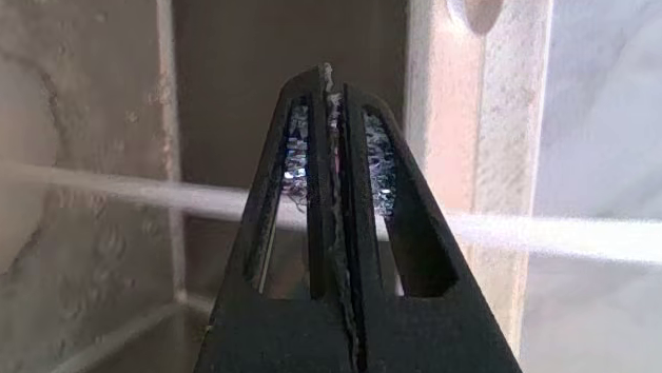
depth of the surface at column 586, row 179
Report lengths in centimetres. 53
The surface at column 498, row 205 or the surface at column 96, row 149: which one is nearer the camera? surface at column 96, row 149
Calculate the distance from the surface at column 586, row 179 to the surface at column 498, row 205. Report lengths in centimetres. 7
